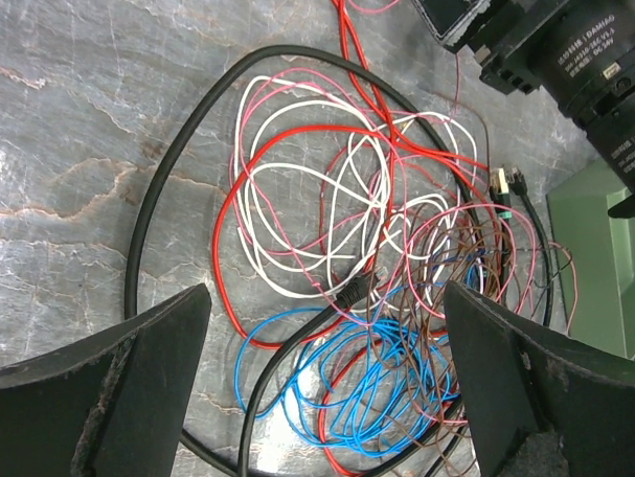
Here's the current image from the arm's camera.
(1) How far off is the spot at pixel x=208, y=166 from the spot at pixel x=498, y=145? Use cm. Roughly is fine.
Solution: Around 27 cm, point to point.
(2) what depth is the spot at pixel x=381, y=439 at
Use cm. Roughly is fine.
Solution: 31 cm.
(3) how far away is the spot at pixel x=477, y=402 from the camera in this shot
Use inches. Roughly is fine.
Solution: Its depth is about 5 in.
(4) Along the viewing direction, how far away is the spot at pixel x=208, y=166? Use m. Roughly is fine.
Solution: I'd estimate 0.23 m.
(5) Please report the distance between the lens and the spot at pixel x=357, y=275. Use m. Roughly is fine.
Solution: Looks like 0.29 m.
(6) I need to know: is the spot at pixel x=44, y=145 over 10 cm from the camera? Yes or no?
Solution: yes
